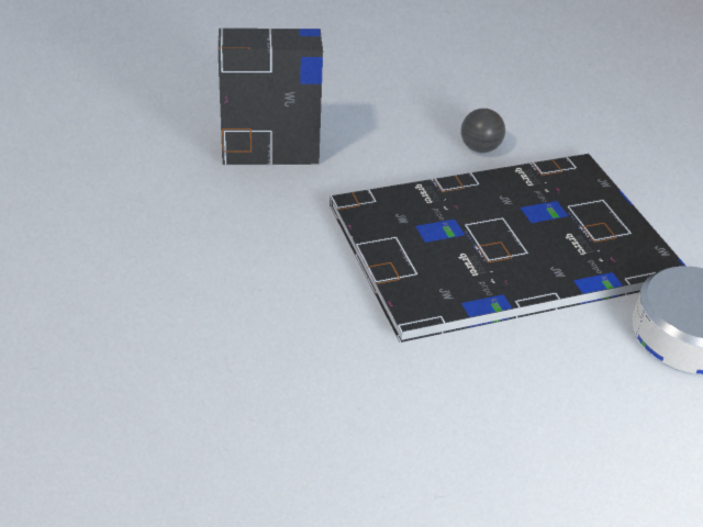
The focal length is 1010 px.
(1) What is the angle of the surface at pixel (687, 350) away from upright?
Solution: 0°.
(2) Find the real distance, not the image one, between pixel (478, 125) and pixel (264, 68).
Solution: 0.196 m.
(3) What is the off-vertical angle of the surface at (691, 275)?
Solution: 90°.
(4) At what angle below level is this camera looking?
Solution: 41°.
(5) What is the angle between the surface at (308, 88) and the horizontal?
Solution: 90°.
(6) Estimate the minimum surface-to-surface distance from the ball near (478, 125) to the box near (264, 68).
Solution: 0.127 m.
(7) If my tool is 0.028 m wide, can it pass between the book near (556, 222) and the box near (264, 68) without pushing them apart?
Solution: Yes.
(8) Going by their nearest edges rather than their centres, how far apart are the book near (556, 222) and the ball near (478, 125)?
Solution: 0.026 m.
